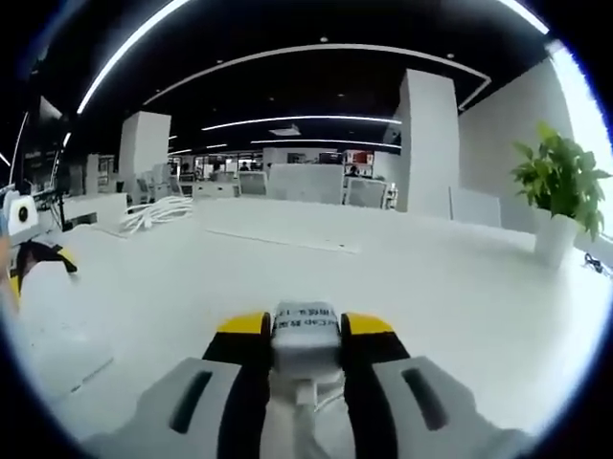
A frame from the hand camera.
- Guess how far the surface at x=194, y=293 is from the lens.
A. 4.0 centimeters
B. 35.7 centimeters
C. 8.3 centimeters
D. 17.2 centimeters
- D
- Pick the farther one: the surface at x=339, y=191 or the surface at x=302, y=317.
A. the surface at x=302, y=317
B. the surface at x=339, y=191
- B
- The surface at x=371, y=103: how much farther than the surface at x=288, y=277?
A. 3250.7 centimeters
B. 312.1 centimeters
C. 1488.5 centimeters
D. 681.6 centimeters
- B
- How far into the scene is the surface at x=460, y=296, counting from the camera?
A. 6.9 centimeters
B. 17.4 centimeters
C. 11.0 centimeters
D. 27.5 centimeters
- B
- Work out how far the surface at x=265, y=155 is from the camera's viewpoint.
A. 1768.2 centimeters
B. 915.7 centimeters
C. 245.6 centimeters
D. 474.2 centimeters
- D
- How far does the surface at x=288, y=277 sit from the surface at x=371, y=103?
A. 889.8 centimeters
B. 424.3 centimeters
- B
